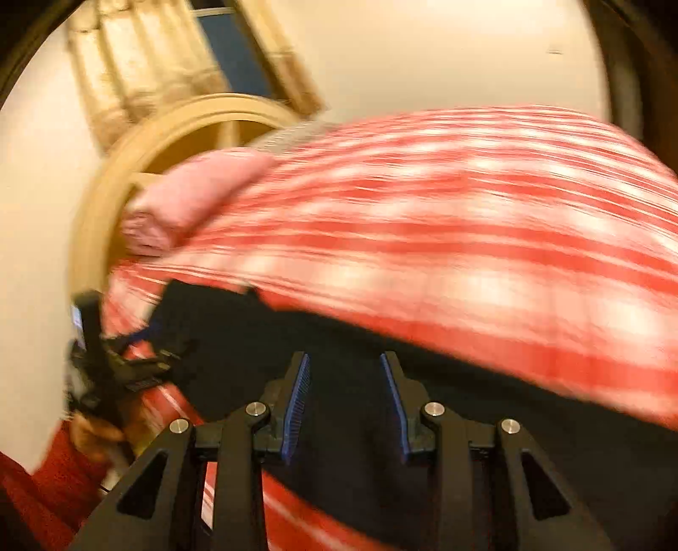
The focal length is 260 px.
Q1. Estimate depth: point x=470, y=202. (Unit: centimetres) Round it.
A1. Around 34 centimetres

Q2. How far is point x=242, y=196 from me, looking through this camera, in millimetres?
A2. Around 776 millimetres

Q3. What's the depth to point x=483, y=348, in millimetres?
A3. Around 186 millimetres

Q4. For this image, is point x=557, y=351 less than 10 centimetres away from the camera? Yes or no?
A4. No

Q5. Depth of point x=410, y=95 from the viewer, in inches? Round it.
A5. Around 54 inches

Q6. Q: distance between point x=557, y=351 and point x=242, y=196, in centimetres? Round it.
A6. Around 87 centimetres

